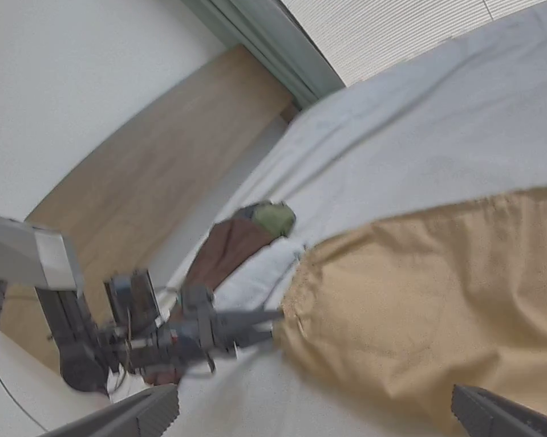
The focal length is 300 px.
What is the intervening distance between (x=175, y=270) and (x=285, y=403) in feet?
2.611

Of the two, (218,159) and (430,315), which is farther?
(218,159)

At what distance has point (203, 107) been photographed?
3.938 feet

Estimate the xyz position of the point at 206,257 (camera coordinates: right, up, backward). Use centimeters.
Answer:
(-15.4, -8.9, -67.3)

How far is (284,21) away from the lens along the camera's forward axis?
118.3cm

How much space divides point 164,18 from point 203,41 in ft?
0.723

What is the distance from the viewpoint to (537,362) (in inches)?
5.06

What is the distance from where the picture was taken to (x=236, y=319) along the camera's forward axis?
0.343m

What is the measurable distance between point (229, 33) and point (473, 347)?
61.89 inches

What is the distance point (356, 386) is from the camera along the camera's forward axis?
22.4 cm

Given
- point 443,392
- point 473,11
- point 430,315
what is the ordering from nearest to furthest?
point 443,392 → point 430,315 → point 473,11

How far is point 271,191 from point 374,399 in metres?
0.688

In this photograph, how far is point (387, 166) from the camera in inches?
20.00

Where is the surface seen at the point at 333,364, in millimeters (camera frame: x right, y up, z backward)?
(54, -137, -253)

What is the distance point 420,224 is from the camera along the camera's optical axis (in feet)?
1.044

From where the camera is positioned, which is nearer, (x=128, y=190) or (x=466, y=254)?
(x=466, y=254)

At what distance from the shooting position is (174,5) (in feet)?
4.176

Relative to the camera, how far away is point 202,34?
4.387 ft

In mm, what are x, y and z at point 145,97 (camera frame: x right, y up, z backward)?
(-525, 491, -1127)

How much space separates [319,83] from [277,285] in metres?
1.142

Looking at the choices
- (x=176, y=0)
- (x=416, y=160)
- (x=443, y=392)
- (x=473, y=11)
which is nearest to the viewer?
(x=443, y=392)

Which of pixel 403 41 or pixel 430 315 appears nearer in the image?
pixel 430 315

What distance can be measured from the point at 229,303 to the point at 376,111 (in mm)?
622
